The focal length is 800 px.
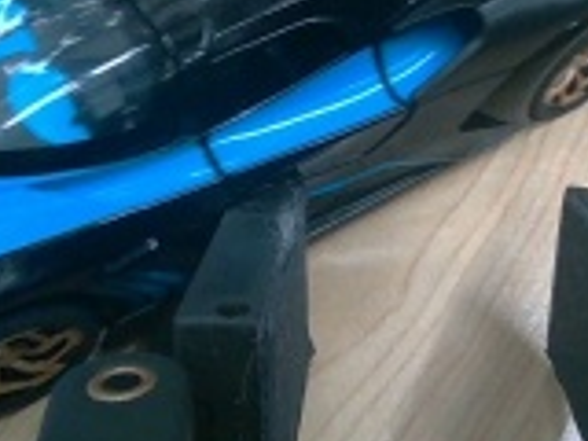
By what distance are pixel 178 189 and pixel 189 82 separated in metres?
0.01

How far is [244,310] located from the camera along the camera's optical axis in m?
0.07

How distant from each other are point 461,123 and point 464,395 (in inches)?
1.48

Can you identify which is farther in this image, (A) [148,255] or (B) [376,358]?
(B) [376,358]

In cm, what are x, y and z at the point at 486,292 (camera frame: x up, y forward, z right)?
(-1.0, 11.4, 2.8)

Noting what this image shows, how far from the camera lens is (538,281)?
11.5cm

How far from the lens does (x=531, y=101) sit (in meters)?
0.12

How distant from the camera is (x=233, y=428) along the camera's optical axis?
0.07 meters

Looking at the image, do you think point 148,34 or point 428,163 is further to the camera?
point 428,163

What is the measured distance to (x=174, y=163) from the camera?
3.70 inches

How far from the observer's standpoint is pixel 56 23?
0.318ft

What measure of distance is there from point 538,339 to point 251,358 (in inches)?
2.29

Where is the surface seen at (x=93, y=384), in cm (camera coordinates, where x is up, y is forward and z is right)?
(-1.4, 6.8, -1.7)

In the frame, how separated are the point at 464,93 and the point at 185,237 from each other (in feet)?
0.14

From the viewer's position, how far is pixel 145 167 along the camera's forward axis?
0.09 m

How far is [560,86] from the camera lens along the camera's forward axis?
117mm

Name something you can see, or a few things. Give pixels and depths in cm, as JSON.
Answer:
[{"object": "toy car", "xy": [134, 101], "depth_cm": 9.3}]
